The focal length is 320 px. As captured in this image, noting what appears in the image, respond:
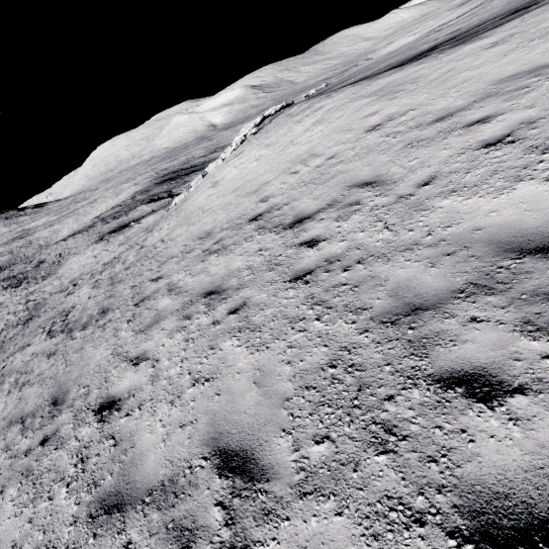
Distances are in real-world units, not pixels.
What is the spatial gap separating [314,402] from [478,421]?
150 cm

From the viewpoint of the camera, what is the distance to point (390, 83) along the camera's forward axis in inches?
430

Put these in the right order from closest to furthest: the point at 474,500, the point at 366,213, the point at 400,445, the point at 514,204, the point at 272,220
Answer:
the point at 474,500 → the point at 400,445 → the point at 514,204 → the point at 366,213 → the point at 272,220

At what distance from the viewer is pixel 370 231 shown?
5.49 meters

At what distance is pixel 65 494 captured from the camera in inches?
170

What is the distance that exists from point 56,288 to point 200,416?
28.7 m

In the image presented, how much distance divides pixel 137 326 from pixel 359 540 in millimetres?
6942

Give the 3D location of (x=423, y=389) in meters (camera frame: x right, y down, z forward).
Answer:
(1.36, 1.05, 2.83)

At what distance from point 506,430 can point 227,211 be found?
33.4 ft

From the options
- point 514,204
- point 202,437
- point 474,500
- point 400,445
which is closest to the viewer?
point 474,500

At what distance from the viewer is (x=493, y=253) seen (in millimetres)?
3717

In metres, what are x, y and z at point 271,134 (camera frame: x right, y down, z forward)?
(-0.12, -6.75, 15.27)

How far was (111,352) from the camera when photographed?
7503mm

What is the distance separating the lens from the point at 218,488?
3.13m

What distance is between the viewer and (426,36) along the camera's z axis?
2283 centimetres

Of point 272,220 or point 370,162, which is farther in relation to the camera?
point 272,220

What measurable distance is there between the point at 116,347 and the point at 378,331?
639 centimetres

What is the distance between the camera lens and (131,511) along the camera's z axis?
3494 mm

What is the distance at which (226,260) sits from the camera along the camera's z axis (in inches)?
312

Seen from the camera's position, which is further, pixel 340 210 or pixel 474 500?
pixel 340 210

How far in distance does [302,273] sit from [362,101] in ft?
27.8

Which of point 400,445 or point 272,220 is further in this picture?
point 272,220

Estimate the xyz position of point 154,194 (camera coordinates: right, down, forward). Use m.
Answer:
(-23.47, -15.78, 63.31)
